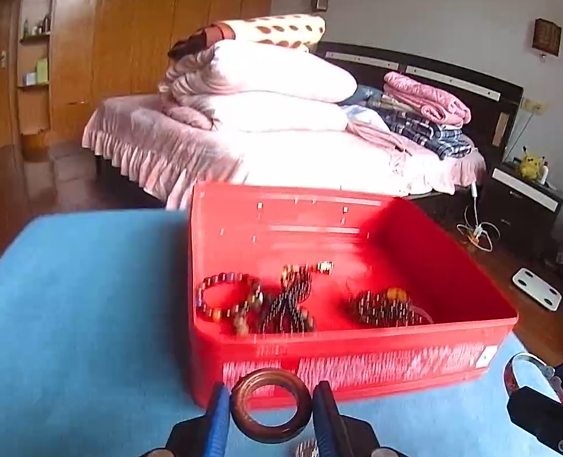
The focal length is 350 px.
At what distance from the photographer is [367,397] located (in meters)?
0.224

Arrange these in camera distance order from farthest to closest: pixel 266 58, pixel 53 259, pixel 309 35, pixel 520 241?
pixel 520 241
pixel 309 35
pixel 266 58
pixel 53 259

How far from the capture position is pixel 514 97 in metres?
1.921

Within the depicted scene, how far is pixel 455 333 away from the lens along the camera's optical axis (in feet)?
0.685

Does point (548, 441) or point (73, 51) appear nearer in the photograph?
point (548, 441)

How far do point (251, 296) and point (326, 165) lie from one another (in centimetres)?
89.6

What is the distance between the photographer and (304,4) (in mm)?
3126

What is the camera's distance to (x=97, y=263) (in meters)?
0.327

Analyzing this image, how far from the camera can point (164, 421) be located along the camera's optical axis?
0.186 meters

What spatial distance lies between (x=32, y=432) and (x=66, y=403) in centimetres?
3.3

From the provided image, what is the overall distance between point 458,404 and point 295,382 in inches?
7.37

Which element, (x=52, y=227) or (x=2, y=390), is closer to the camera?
(x=2, y=390)

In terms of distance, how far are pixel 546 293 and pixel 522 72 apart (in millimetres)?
1516

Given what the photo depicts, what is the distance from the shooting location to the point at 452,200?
1866 millimetres

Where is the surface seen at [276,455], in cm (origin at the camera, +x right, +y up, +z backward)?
(-0.2, -13.3, -17.7)

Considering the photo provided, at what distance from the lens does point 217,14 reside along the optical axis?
124.80 inches

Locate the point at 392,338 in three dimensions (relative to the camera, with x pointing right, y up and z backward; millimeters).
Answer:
(67, -63, -194)

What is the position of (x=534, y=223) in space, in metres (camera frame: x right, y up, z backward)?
(1.490, 0.115, -1.706)

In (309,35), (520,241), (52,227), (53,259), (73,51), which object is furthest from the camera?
(73,51)

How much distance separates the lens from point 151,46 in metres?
2.919

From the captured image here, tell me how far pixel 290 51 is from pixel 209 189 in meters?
1.025

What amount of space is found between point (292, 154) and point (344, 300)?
787 mm

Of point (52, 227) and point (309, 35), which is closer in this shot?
point (52, 227)
